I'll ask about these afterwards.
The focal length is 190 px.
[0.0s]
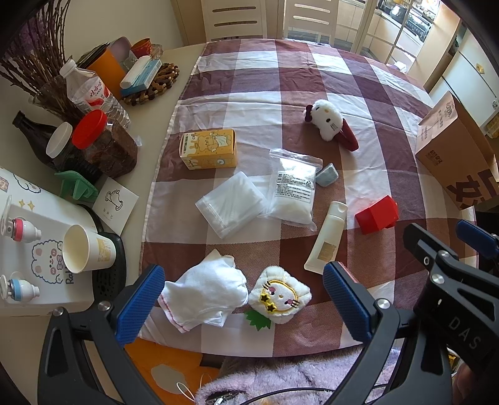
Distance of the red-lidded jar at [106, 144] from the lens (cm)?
25
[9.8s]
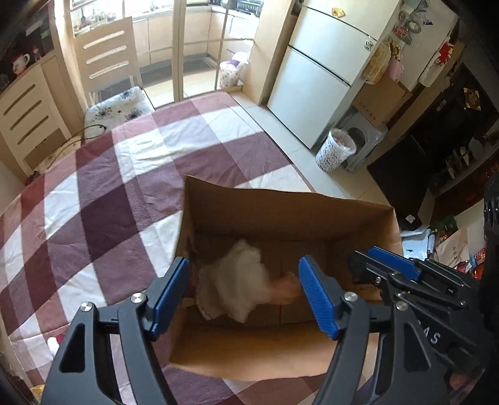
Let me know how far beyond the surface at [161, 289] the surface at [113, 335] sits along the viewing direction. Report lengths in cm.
11
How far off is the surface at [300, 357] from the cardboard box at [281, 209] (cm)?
14
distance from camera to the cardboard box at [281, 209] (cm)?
18
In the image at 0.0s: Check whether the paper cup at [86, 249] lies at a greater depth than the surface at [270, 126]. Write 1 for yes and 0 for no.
0
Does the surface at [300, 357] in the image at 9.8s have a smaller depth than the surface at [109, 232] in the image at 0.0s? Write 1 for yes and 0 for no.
1
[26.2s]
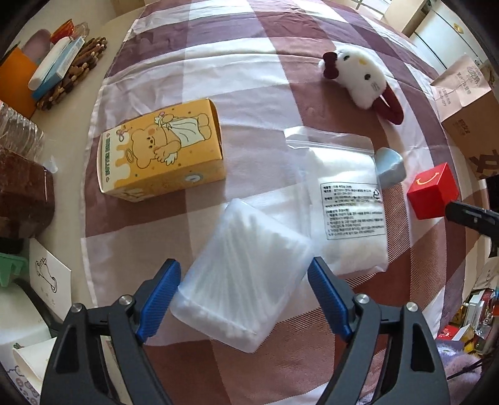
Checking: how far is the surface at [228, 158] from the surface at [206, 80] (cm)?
9
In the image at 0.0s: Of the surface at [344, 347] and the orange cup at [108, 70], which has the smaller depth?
surface at [344, 347]
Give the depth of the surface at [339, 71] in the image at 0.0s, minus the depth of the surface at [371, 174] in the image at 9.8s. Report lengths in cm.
-114
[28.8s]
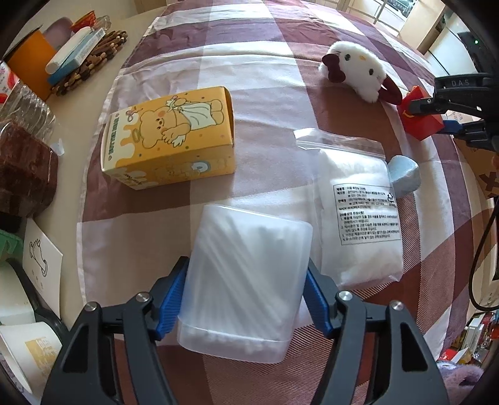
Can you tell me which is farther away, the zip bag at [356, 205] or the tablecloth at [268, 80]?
tablecloth
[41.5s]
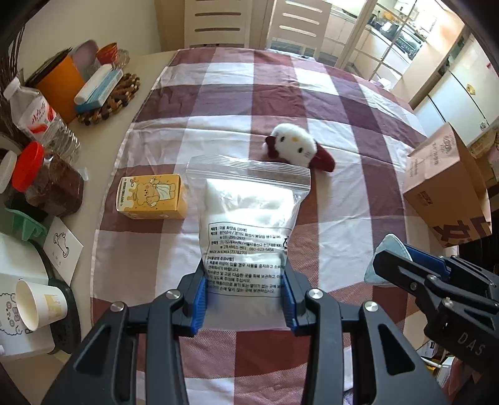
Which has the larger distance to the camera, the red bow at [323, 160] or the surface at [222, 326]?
red bow at [323, 160]
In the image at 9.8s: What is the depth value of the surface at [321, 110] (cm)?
115
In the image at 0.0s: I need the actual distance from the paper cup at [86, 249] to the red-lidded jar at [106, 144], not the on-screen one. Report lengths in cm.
18
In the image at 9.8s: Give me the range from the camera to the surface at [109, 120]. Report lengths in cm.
71
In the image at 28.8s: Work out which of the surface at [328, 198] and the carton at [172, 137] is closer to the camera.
carton at [172, 137]
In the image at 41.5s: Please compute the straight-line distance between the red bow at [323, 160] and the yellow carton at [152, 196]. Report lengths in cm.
24
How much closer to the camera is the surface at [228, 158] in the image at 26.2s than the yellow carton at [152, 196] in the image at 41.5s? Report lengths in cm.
5
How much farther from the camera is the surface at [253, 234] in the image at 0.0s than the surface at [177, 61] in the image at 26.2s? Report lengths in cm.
13
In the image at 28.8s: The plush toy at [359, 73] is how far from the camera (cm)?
13
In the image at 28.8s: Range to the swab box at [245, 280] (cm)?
9
